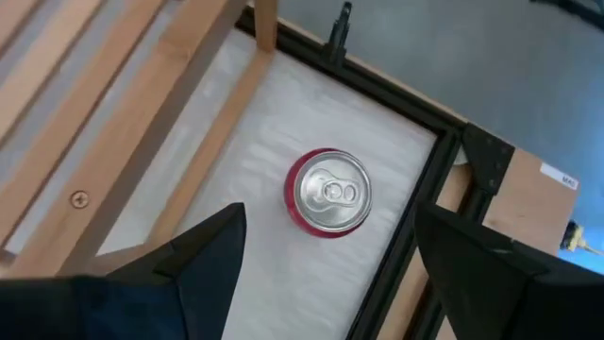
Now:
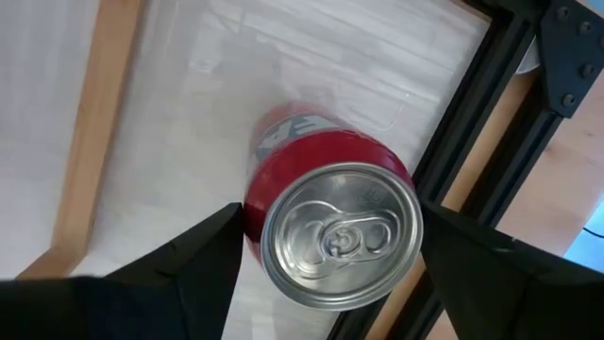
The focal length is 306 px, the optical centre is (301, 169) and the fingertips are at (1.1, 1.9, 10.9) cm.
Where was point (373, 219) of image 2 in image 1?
[348, 183]
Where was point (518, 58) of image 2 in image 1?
[453, 155]
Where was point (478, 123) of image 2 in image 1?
[435, 192]
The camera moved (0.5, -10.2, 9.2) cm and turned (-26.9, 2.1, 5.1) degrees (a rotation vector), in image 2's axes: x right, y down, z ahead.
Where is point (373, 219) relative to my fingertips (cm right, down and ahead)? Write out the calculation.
Match in image 1: (348, 183)
Lens distortion: small
With the camera's turn undone = (348, 183) rotated by (26.9, -2.1, -5.1) degrees = (335, 27)
Parallax in y = 27 − 219 = -192 px
Pixels from centre = 27 − 169 = -142 px
Depth = (focal length × move down − pixels from centre × move ahead) / parallax = (306 × (-10.2) − (-142) × 9.2) / (-192) = (-3121.2 − (-1306.4)) / (-192) = -1814.8 / (-192) = 9.5 cm
Right of the camera = (x − centre x) × depth / focal length = (373 − 301) × 9.5 / 306 = 2.2 cm
Down from the camera = (y − centre y) × depth / focal length = (219 − 169) × 9.5 / 306 = 1.6 cm
Offset = (right, down, depth) − fingertips = (2.2, 1.6, 9.5) − (1.1, 1.9, 10.9) = (1.1, -0.3, -1.4) cm
Would closing now pinch that exact spot? yes
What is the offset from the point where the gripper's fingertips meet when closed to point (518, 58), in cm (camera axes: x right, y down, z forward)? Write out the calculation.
Match in image 1: (453, 155)
Lens distortion: small
With the camera's turn undone = (453, 155) rotated by (26.9, -2.1, -5.1) degrees = (453, -18)
Parallax in y = -18 − 58 = -76 px
Pixels from centre = -18 − 169 = -187 px
Depth = (focal length × move down − pixels from centre × move ahead) / parallax = (306 × (-10.2) − (-187) × 9.2) / (-76) = (-3121.2 − (-1720.4)) / (-76) = -1400.8 / (-76) = 18.4 cm
Right of the camera ≈ 13.2 cm
Down from the camera ≈ -6.8 cm
Offset = (right, down, depth) − fingertips = (13.2, -6.8, 18.4) − (1.1, 1.9, 10.9) = (12.1, -8.7, 7.5) cm
Would closing now pinch that exact spot? no
